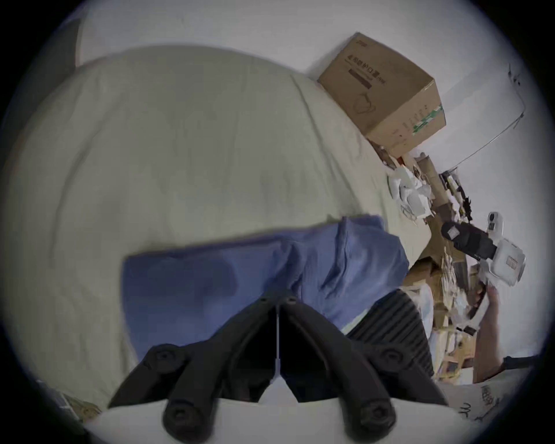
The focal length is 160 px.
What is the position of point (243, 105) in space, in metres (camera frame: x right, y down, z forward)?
(-0.077, -0.261, 0.301)

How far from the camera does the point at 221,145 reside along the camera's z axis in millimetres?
229

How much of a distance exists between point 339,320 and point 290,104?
1.759 ft

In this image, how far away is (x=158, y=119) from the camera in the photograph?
0.628 feet

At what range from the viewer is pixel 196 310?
5.27 inches

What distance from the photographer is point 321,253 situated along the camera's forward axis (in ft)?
0.744

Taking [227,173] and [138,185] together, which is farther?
[227,173]

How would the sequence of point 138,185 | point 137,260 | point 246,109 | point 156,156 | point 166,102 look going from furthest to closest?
point 246,109 > point 166,102 > point 156,156 > point 138,185 > point 137,260

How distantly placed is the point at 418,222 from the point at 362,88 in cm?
76.0

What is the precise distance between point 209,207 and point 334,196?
23.2 cm

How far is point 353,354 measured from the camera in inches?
1.62

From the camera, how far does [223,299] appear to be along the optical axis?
0.151 meters

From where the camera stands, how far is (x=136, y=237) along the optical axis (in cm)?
13.2

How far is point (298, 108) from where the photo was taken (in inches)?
16.32

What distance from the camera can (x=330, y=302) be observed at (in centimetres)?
20.8

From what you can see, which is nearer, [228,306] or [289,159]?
[228,306]

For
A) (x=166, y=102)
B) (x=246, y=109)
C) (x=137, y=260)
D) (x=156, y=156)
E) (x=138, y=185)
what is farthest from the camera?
(x=246, y=109)

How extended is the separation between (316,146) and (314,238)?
244 millimetres

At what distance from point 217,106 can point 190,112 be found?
62 millimetres

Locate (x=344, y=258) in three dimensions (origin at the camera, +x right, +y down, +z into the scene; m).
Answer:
(0.100, 0.055, 0.232)

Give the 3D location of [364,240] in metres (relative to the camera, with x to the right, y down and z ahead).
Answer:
(0.152, 0.031, 0.263)

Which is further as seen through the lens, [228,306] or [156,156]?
[156,156]

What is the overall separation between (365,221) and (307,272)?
0.198 meters
